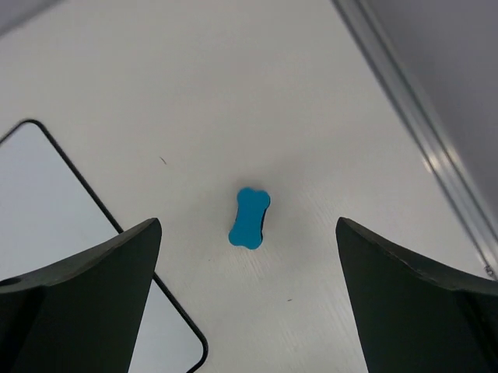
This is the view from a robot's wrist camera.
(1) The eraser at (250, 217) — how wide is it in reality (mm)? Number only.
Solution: 35
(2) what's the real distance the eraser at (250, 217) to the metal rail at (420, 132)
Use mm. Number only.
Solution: 237
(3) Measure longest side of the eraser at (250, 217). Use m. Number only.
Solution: 0.070
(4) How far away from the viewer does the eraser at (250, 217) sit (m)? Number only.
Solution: 0.366
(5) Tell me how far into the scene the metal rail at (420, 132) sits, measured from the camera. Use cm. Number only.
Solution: 37.6
